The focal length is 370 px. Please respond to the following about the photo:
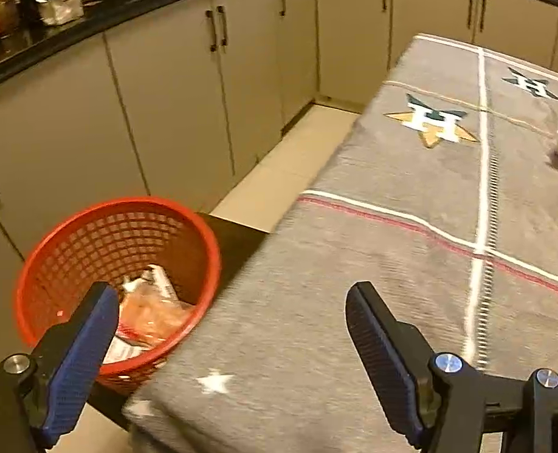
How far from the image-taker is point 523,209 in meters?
0.275

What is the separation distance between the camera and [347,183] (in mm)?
298

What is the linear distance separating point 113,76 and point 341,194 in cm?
68.1

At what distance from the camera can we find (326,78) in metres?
1.749

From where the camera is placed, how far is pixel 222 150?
1247 millimetres

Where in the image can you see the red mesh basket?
(54,270)

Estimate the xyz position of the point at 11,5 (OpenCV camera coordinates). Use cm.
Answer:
(-66.7, -55.1, 64.1)

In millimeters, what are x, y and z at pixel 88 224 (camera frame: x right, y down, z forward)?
(-213, 2, 381)

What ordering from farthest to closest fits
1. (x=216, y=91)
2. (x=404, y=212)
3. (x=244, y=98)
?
(x=244, y=98) > (x=216, y=91) > (x=404, y=212)

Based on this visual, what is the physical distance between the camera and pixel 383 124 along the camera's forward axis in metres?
0.363

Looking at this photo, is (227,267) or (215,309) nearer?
(215,309)

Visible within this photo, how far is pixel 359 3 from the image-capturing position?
138.9 centimetres

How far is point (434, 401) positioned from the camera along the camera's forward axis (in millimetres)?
71

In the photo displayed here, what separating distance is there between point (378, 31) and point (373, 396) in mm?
1626

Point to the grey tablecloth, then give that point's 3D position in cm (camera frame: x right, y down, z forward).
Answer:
(358, 270), at (5.2, 2.9, 23.8)

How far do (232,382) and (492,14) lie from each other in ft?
5.219

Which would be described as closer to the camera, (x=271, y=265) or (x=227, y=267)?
(x=271, y=265)

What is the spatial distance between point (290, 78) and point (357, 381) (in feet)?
4.926

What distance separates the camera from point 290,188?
1.423 meters
